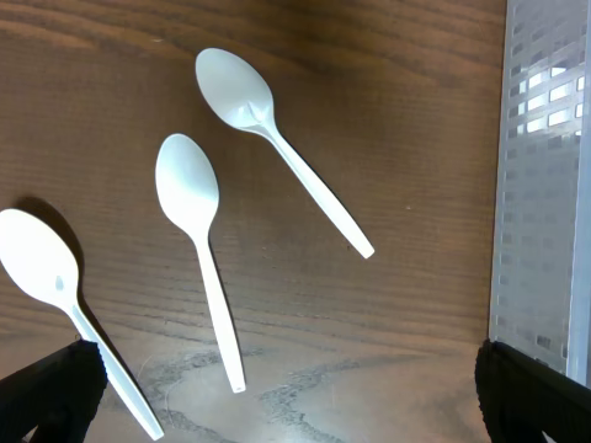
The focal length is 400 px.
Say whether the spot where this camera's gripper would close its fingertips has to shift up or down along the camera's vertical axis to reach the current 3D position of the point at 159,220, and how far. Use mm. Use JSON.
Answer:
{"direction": "up", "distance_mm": 34}

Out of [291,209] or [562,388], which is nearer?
[562,388]

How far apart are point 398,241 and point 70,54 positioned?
0.24 m

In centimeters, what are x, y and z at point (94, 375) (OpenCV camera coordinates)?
(-4.7, 3.6, 9.1)

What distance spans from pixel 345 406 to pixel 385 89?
0.694ft

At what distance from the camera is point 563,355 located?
209mm

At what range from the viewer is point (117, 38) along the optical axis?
24.4 centimetres

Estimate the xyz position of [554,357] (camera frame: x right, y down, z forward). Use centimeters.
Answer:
(13.9, 7.3, 21.6)

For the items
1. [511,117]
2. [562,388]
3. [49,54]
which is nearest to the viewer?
[562,388]

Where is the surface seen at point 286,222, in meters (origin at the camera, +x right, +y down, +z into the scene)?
(-0.006, 0.000, 0.258)

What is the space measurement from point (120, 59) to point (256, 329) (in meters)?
0.19

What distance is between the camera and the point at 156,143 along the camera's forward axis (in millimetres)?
248

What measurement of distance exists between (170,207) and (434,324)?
0.622 ft

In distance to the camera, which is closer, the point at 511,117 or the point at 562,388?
the point at 562,388

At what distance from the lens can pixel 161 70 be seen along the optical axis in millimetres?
247

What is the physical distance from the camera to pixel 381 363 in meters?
0.27

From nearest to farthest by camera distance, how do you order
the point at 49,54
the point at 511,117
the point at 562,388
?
the point at 562,388, the point at 49,54, the point at 511,117

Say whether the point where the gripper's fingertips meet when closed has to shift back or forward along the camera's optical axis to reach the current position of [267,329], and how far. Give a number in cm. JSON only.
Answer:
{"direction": "forward", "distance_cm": 16.3}

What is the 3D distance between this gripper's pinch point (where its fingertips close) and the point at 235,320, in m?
0.17

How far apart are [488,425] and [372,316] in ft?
0.57

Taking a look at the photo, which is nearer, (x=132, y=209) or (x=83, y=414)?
(x=83, y=414)

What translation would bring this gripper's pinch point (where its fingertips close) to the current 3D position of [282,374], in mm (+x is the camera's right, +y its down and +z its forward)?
(-5, 66, 165)

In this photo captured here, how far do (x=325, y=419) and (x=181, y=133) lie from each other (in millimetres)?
208

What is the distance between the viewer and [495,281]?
0.27 m

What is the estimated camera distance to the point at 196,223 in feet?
0.82

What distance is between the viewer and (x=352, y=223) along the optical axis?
26.3 centimetres

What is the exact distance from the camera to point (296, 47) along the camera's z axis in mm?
257
